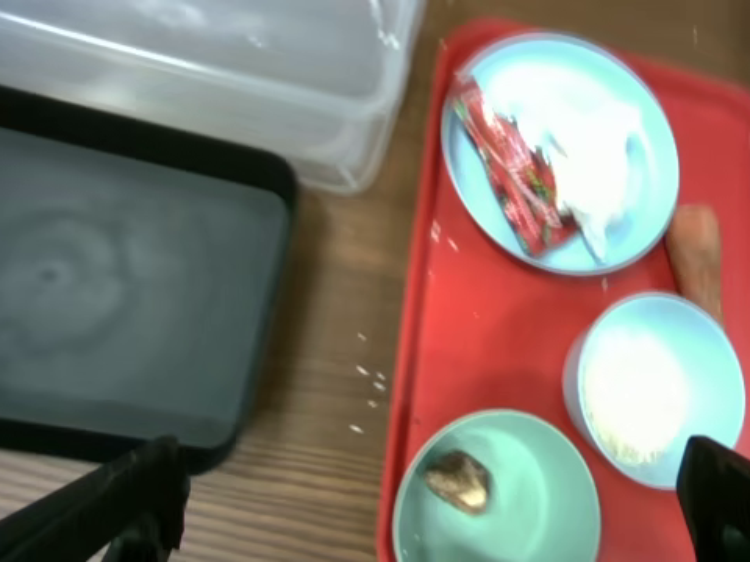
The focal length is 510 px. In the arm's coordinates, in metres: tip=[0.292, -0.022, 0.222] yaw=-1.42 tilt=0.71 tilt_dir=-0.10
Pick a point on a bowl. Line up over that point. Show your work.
Bowl: pixel (538, 525)
Where the gripper would land: (356, 416)
Offset right in the image ~ 0.116 m
Offset up in the image ~ -0.066 m
Image right, in the arm's axes = (cos(yaw), sin(yaw)) = (cos(-1.42), sin(-1.42)) = (0.150, -0.989)
Image up, in the arm's axes = (-sin(yaw), cos(yaw)) = (0.989, 0.150)
Move = offset right * image right + offset up * image up = 0.116 * (0.150, -0.989) + (-0.066) * (0.989, 0.150) = (-0.048, -0.125) m
New position = tip + move = (0.292, -0.022) + (-0.048, -0.125) = (0.244, -0.147) m
Distance to move = sqrt((-0.048)**2 + (-0.125)**2) = 0.134 m
Lined up before moving (within 0.02 m)? 0.134 >= 0.02, so no
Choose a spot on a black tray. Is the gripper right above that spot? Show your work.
Black tray: pixel (114, 217)
Where the gripper would land: (356, 416)
Offset right in the image ~ -0.154 m
Offset up in the image ~ 0.117 m
Image right, in the arm's axes = (cos(yaw), sin(yaw)) = (cos(-1.42), sin(-1.42)) = (0.150, -0.989)
Image up, in the arm's axes = (-sin(yaw), cos(yaw)) = (0.989, 0.150)
Move = offset right * image right + offset up * image up = -0.154 * (0.150, -0.989) + 0.117 * (0.989, 0.150) = (0.093, 0.170) m
New position = tip + move = (0.292, -0.022) + (0.093, 0.170) = (0.385, 0.148) m
Distance to move = sqrt(0.093**2 + 0.170**2) = 0.194 m
Lined up (within 0.02 m)? 0.194 >= 0.02, so no
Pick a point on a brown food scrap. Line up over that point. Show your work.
Brown food scrap: pixel (458, 478)
Where the gripper would land: (356, 416)
Offset right in the image ~ 0.056 m
Offset up in the image ~ -0.032 m
Image right, in the arm's axes = (cos(yaw), sin(yaw)) = (cos(-1.42), sin(-1.42)) = (0.150, -0.989)
Image up, in the arm's axes = (-sin(yaw), cos(yaw)) = (0.989, 0.150)
Move = offset right * image right + offset up * image up = 0.056 * (0.150, -0.989) + (-0.032) * (0.989, 0.150) = (-0.023, -0.060) m
New position = tip + move = (0.292, -0.022) + (-0.023, -0.060) = (0.269, -0.082) m
Distance to move = sqrt((-0.023)**2 + (-0.060)**2) = 0.064 m
Lined up before moving (within 0.02 m)? 0.064 >= 0.02, so no
